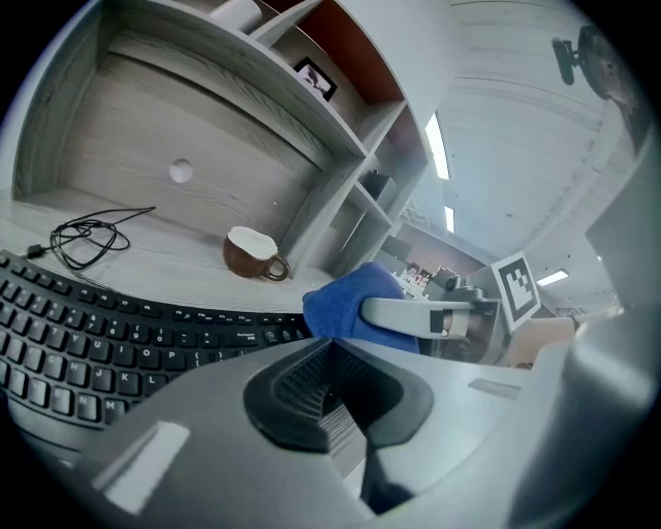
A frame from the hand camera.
**Question:** Who's farther from the camera here, the spot at (453, 211) or the cloth @ (346, 305)?
**Answer:** spot at (453, 211)

**Question:** If I drew a straight line from the cloth @ (346, 305) to the spot at (453, 211), how long would it be, in millimeters? Leave out the unit.
**Answer:** 3975

**Question:** Is the spot at (276, 276) or is the spot at (466, 225) the farther one from the camera?
**Answer:** spot at (466, 225)

**Question:** Please tell me the depth of the spot at (213, 145) as seen from the camera. (Unit: millimeters) Leave out the unit.
**Answer:** 231

